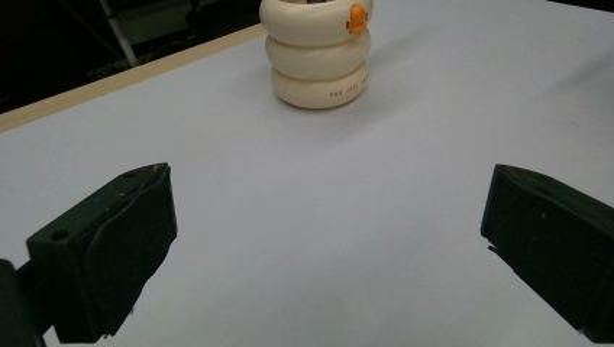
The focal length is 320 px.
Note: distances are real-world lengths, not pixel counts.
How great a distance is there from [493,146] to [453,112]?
0.179 ft

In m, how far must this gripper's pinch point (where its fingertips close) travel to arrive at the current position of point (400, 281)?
0.111

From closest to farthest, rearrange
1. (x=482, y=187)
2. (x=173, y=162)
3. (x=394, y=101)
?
(x=482, y=187)
(x=173, y=162)
(x=394, y=101)

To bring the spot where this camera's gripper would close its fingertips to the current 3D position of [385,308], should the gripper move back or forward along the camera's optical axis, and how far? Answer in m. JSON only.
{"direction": "forward", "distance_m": 0.067}

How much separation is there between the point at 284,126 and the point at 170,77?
19.2cm

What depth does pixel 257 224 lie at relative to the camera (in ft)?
0.741

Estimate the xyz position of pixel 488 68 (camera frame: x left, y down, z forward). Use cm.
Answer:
(-20.5, -11.9, 35.2)

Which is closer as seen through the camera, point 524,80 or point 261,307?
point 261,307

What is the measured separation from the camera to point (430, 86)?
0.336 m

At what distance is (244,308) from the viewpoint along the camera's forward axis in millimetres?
184

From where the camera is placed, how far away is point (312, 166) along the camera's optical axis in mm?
263

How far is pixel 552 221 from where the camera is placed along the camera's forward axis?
70 mm

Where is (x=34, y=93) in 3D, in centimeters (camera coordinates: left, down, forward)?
(122.2, -36.1, 139.5)

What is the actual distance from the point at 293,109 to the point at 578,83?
294mm

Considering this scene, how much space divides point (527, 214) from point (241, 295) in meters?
0.161

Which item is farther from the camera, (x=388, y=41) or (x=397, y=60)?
(x=388, y=41)

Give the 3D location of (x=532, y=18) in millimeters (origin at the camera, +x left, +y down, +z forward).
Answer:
(-315, -219, 437)

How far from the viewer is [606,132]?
266 millimetres

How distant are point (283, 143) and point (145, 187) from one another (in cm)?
21.1

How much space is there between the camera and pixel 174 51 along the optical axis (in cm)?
188.9

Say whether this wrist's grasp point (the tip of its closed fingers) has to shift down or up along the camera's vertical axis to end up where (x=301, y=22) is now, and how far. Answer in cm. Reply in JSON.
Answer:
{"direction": "up", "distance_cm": 12.5}

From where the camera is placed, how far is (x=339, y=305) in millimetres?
182

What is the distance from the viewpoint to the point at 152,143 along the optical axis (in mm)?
301

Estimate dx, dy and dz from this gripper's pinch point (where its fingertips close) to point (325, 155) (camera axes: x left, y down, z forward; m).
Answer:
(-0.006, -0.018, 0.160)

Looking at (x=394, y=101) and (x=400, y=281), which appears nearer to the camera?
(x=400, y=281)

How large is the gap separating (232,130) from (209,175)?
61 mm

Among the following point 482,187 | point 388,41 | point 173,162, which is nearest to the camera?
point 482,187
